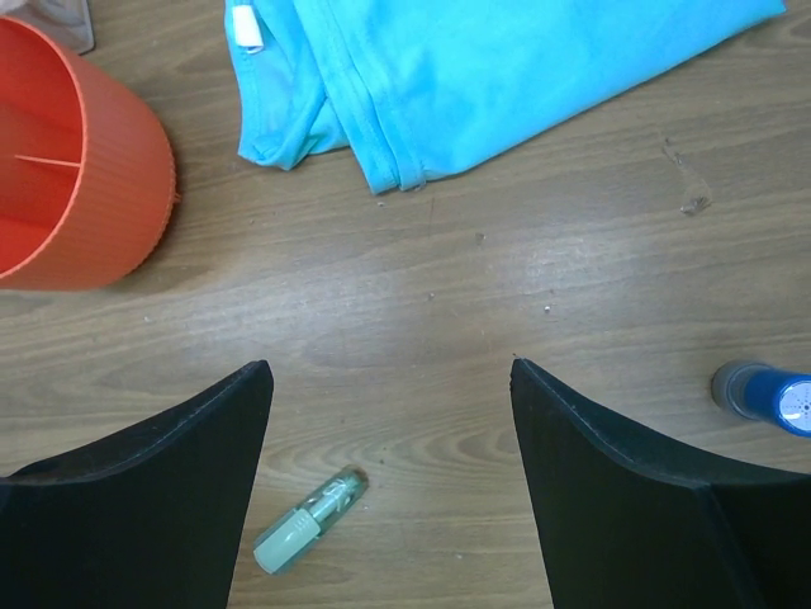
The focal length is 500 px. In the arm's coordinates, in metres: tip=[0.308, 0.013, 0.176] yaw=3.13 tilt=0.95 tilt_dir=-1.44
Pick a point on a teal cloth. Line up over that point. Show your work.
Teal cloth: pixel (428, 85)
Where the gripper would land: (451, 355)
Gap right in the image ≈ -0.008 m
Gap up in the image ≈ 0.163 m
Image right, in the arm's axes = (cos(yaw), sin(yaw)) = (cos(3.13), sin(3.13)) = (-1.000, 0.012)
Image up, in the arm's axes = (-sin(yaw), cos(yaw)) = (-0.012, -1.000)
Move = gap right * image right + gap up * image up = -0.008 * (-1.000, 0.012) + 0.163 * (-0.012, -1.000) = (0.006, -0.163) m
New position = tip + move = (0.308, 0.013) + (0.006, -0.163) = (0.314, -0.150) m
Length of the move = sqrt(0.006^2 + (-0.163)^2) = 0.163 m
Lined up before the move (within 0.02 m)? 0.163 >= 0.02, so no
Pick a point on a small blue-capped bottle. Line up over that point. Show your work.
Small blue-capped bottle: pixel (762, 392)
Where the gripper would land: (451, 355)
Gap right in the image ≈ 0.152 m
Gap up in the image ≈ -0.017 m
Image right, in the arm's axes = (cos(yaw), sin(yaw)) = (cos(3.13), sin(3.13)) = (-1.000, 0.012)
Image up, in the arm's axes = (-sin(yaw), cos(yaw)) = (-0.012, -1.000)
Move = gap right * image right + gap up * image up = 0.152 * (-1.000, 0.012) + (-0.017) * (-0.012, -1.000) = (-0.152, 0.019) m
New position = tip + move = (0.308, 0.013) + (-0.152, 0.019) = (0.156, 0.032) m
Length of the move = sqrt((-0.152)^2 + 0.019^2) = 0.153 m
Lined up before the move (within 0.02 m)? 0.153 >= 0.02, so no
